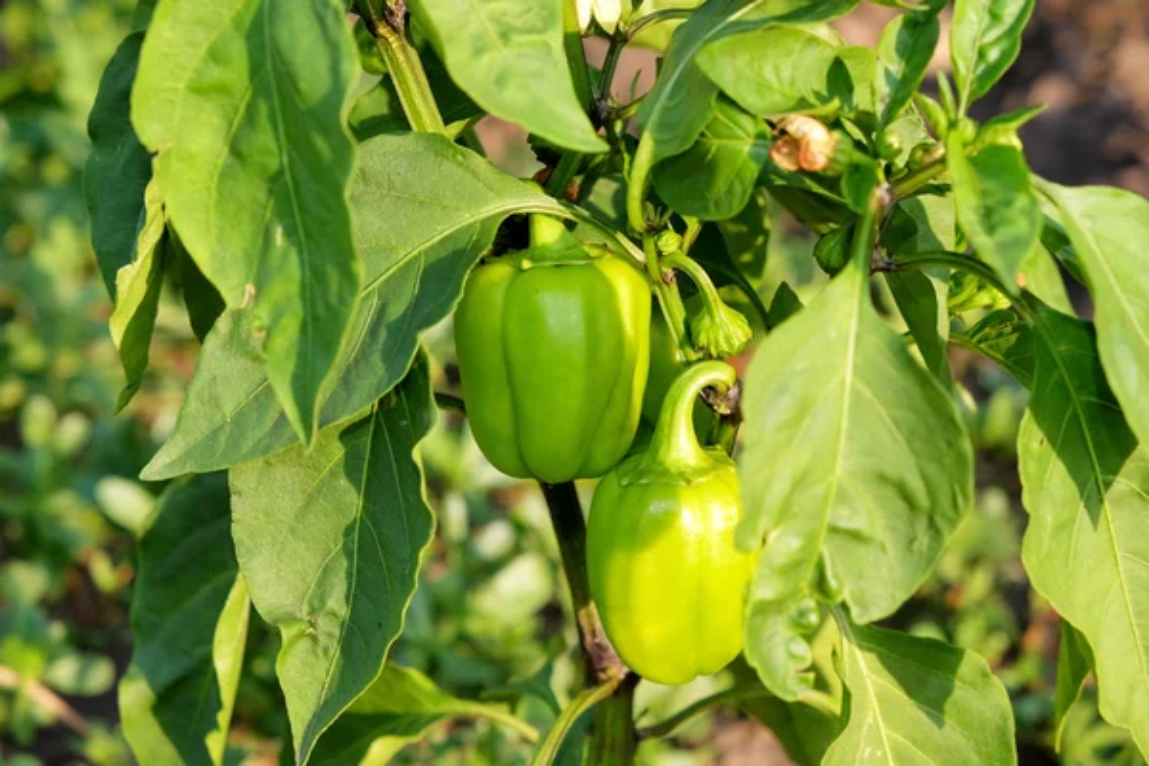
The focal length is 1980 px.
Distance of the pepper stem at column 680, row 416 from the lens in m? Use a full sentence. Looking through the camera, the pepper stem at column 680, row 416 is about 0.742 metres away.
Distance of the elongated green pepper at column 671, row 546 from the lens in m? Use a full sentence. Looking through the camera, the elongated green pepper at column 671, row 546 is about 0.741 metres away.
Distance of the large green leaf at column 1090, row 516 from the lens in m? Use a full sentence. Looking through the camera, the large green leaf at column 1090, row 516 is about 0.709 metres away.
Distance of the green leaf at column 843, row 470 from the lens in m? Use a full sentence. Looking through the camera, the green leaf at column 843, row 470 is about 0.656 metres away.
Distance of point column 345, row 604 from the lens in m? Use a full sentence. Looking through the camera, point column 345, row 604 is about 0.748 metres away.
